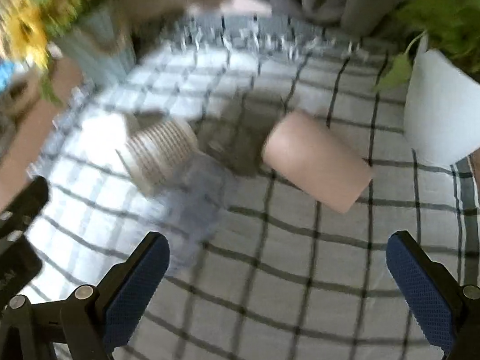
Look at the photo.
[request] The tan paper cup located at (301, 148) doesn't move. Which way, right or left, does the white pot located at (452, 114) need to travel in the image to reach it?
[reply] Left
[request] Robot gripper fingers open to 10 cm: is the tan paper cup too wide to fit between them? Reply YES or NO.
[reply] NO
